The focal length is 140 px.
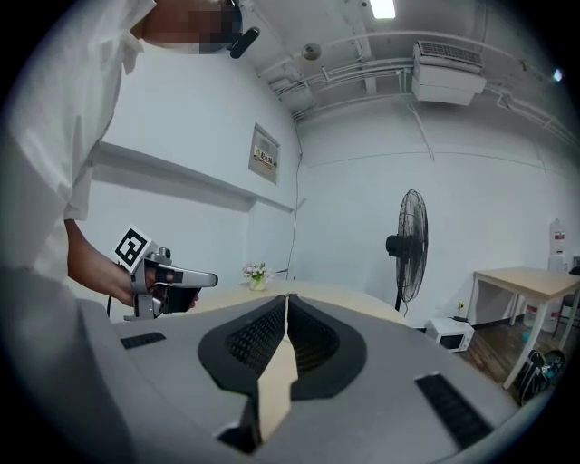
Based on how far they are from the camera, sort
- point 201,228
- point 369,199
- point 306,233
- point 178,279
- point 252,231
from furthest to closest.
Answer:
1. point 306,233
2. point 369,199
3. point 252,231
4. point 201,228
5. point 178,279

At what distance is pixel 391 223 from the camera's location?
134.9cm

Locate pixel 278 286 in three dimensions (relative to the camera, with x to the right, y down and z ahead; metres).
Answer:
(-0.089, 0.398, 0.925)

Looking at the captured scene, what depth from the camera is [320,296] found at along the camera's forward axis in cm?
76.0

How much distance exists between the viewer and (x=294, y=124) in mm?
1892

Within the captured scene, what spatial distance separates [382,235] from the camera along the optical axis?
1.393 m

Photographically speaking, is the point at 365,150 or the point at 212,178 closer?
the point at 212,178

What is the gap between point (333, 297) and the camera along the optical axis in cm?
73.9

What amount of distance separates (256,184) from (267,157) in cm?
42.4

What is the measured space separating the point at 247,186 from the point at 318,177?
1075 mm

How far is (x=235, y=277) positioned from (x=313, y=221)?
46.02 inches

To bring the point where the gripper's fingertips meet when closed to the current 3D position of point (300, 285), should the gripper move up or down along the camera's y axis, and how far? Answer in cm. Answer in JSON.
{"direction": "down", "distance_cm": 35.3}

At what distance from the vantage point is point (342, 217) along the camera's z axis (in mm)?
1636

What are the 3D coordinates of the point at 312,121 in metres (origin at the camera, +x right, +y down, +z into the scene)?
(0.338, -1.754, 1.876)

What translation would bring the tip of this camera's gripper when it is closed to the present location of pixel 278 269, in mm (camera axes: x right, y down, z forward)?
(-144, 417, 1498)

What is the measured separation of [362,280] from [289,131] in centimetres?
223.5

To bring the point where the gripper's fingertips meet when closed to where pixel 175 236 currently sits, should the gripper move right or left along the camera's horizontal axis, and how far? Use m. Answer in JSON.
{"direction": "left", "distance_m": 0.767}

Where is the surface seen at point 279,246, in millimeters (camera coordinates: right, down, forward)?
(-140, 199, 1625)

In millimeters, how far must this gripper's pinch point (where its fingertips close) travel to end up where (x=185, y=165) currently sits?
969

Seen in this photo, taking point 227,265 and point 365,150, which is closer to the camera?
point 227,265

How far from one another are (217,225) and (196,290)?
945mm

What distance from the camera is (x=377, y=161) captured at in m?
1.439

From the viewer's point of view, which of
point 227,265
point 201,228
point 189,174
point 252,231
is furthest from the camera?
point 252,231

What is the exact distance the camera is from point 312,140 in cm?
187.6

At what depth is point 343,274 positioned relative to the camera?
1.580m

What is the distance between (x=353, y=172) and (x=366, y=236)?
0.810m

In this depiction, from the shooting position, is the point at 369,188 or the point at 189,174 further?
the point at 369,188
